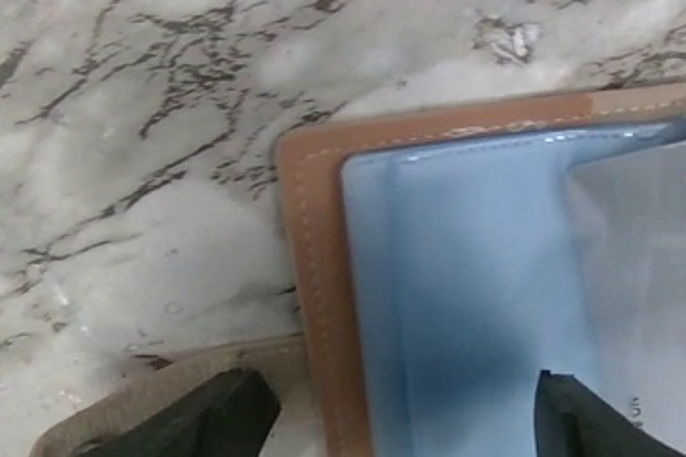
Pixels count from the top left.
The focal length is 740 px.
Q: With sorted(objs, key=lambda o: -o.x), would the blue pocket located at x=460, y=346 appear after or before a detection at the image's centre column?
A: Before.
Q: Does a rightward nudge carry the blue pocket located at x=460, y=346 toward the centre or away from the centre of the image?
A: Away from the centre.
